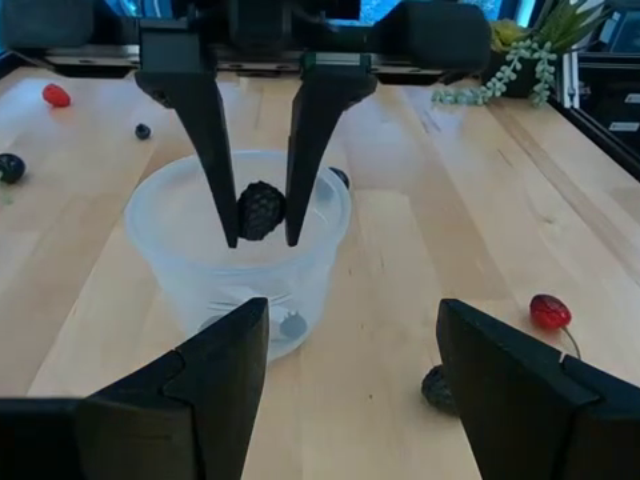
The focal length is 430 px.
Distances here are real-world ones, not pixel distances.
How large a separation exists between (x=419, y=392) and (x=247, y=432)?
0.531 ft

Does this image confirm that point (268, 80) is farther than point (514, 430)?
Yes

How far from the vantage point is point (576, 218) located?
0.363 meters

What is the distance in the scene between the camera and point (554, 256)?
32.1 cm

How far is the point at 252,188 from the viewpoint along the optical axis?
188 mm

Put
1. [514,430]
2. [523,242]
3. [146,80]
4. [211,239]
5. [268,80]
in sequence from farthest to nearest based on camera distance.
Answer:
[268,80] → [523,242] → [211,239] → [146,80] → [514,430]

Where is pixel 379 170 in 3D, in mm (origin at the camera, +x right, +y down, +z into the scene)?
(56, -66, 408)

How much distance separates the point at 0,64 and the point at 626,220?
0.719m

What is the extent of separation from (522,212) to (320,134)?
24.9cm

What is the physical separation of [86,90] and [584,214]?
1.828 ft

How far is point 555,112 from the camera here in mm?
540

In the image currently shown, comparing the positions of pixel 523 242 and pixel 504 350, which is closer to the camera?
pixel 504 350

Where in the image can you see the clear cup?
(236, 260)

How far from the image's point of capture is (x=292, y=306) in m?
0.205

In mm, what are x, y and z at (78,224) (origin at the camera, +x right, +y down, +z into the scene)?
(-182, -11, 322)

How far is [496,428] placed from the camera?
0.078m

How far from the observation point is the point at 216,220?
26.3 cm

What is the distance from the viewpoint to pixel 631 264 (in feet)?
1.042
